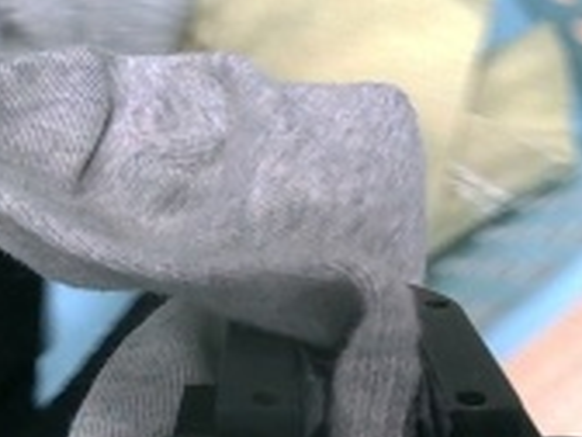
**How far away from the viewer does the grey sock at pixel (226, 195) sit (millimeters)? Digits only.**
104

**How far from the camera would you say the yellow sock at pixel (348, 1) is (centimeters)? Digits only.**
22.2

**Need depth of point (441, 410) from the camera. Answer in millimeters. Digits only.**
77

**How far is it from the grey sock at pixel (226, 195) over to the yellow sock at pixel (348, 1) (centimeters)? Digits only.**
13.3

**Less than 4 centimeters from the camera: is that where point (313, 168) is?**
Nope.

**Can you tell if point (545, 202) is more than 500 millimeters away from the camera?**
Nope.

